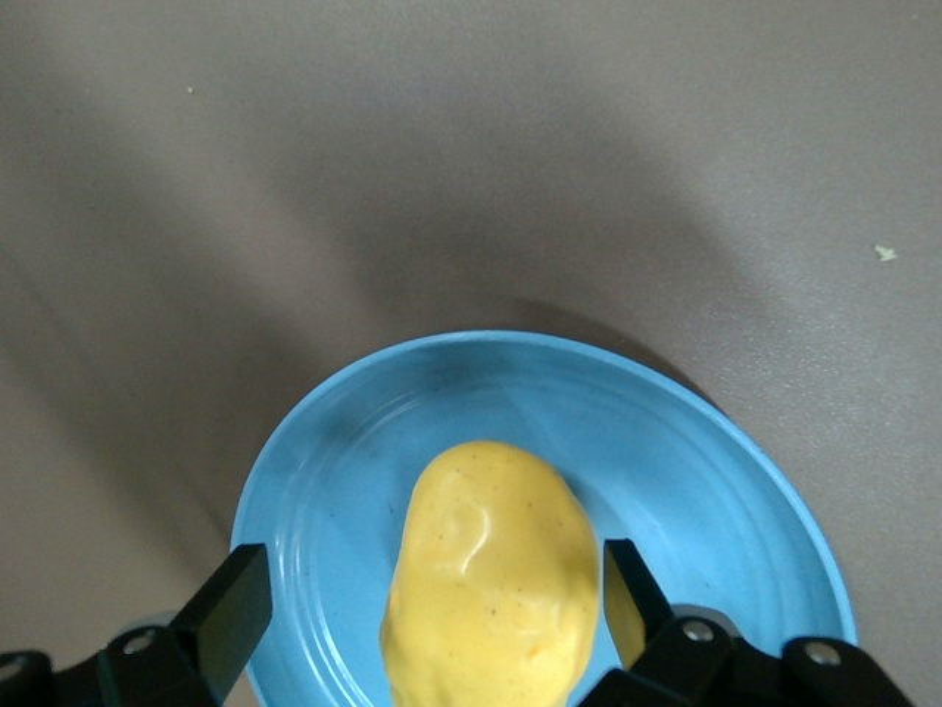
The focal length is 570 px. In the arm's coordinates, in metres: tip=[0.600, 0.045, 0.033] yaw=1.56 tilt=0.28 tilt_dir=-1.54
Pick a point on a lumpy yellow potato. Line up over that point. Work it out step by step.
Lumpy yellow potato: at (489, 579)
Spot straight below the gripper: (437, 563)
Gap right in the picture ≈ 0.020 m
Gap up in the picture ≈ 0.008 m (measured in the arm's xy plane; from this camera angle, the point appears below the landing spot)
Picture right, in the arm's axes = (cos(yaw), sin(yaw)) = (cos(1.56), sin(1.56)) = (0.011, 1.000)
Picture up, in the arm's axes = (-sin(yaw), cos(yaw)) = (-1.000, 0.011)
Move = gap right × picture right + gap up × picture up = 0.020 × (0.011, 1.000) + 0.008 × (-1.000, 0.011) = (-0.008, 0.020) m
Goal = tip + move = (0.600, 0.045) + (-0.008, 0.020) = (0.592, 0.065) m
Distance to move = √((-0.008)² + 0.020²) = 0.022 m
Lined up to begin with (within 0.02 m)? 0.022 ≥ 0.02, so no
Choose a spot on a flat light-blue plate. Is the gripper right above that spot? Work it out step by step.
Flat light-blue plate: at (707, 458)
Spot straight below the gripper: (437, 563)
Gap right in the picture ≈ 0.074 m
Gap up in the picture ≈ 0.030 m
Picture right, in the arm's axes = (cos(yaw), sin(yaw)) = (cos(1.56), sin(1.56)) = (0.011, 1.000)
Picture up, in the arm's axes = (-sin(yaw), cos(yaw)) = (-1.000, 0.011)
Move = gap right × picture right + gap up × picture up = 0.074 × (0.011, 1.000) + 0.030 × (-1.000, 0.011) = (-0.029, 0.074) m
Goal = tip + move = (0.600, 0.045) + (-0.029, 0.074) = (0.571, 0.119) m
Distance to move = √((-0.029)² + 0.074²) = 0.079 m
Lined up (within 0.02 m)? 0.079 ≥ 0.02, so no
